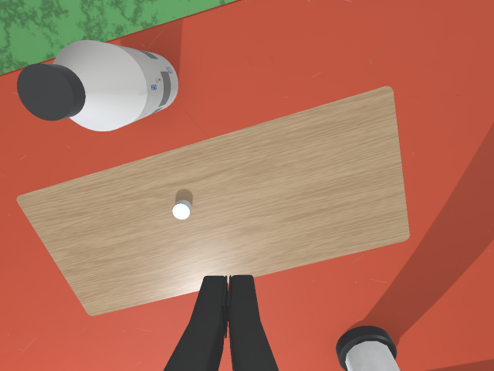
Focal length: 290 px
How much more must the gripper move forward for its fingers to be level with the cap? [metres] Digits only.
0.233

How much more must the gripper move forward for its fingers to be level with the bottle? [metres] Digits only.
0.088

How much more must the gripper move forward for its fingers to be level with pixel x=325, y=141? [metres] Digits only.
0.244

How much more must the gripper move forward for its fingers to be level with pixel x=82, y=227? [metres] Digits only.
0.247

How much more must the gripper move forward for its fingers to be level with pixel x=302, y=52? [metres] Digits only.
0.245

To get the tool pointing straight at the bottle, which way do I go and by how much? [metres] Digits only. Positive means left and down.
(0.085, -0.084)

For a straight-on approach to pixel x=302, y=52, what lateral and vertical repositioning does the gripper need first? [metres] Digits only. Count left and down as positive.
(-0.070, -0.113)

